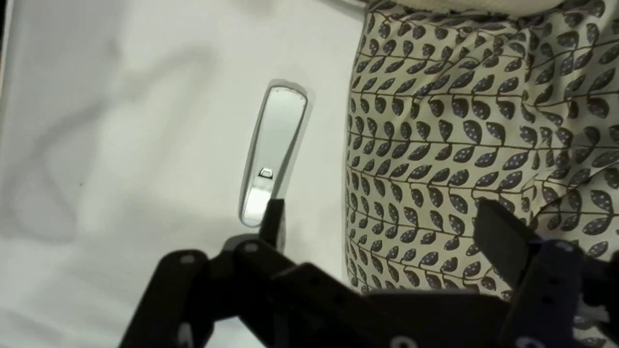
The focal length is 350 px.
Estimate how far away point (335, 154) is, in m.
0.43
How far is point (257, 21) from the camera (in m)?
0.38
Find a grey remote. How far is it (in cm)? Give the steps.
Pixel: (272, 150)
Edge pixels: (249, 227), (293, 83)
Apparent span = sqrt((293 - 249)^2 + (227 - 83)^2) = 151 px
Actual span: about 18.0 cm
Distance = focal length * actual span / apparent span = 350 * 18.0 / 151 = 41.7 cm
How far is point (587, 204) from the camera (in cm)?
30.2
